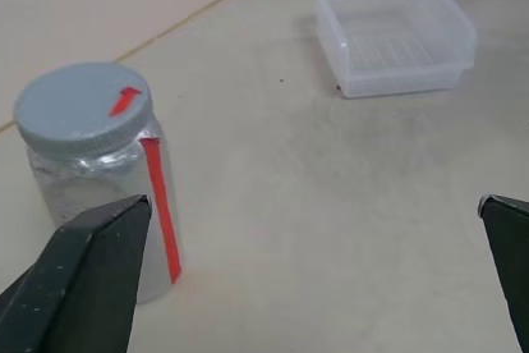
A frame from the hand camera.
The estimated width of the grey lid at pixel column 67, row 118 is 4.7 cm.
